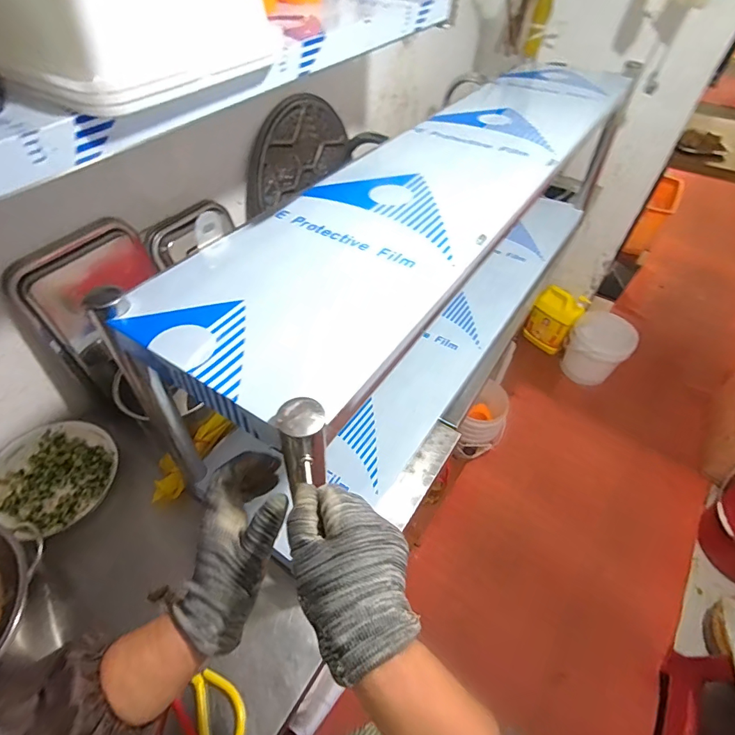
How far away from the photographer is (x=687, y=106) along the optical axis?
1493 mm

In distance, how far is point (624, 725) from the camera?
3.630 ft

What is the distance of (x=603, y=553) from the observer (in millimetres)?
1529

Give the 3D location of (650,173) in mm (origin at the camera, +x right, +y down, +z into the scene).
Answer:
(1052, -722, 1645)

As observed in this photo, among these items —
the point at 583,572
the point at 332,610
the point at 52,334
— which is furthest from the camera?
the point at 583,572

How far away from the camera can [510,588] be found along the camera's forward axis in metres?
1.36

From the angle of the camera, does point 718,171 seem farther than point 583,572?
Yes

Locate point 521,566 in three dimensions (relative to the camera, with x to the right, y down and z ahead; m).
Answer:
(0.507, 0.657, 1.445)

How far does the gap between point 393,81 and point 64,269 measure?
1.07 m

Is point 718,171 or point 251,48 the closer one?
point 251,48

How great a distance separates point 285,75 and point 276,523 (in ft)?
1.64

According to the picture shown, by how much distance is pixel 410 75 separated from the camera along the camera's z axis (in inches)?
51.33

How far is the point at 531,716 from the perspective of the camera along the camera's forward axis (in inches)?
45.42

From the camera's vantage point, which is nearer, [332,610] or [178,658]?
[332,610]

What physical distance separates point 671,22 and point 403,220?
51.69 inches

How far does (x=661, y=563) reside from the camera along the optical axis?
148.1 centimetres

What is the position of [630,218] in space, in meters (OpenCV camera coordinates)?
(1.055, -0.601, 1.776)

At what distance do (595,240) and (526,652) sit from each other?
1.59 metres

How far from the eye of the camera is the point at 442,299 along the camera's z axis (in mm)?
475

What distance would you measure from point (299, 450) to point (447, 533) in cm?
130.3

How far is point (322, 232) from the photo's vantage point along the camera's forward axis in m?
0.55

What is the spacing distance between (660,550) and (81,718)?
1744mm

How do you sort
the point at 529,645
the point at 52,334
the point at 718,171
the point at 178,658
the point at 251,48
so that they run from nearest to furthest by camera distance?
the point at 178,658 < the point at 251,48 < the point at 52,334 < the point at 529,645 < the point at 718,171
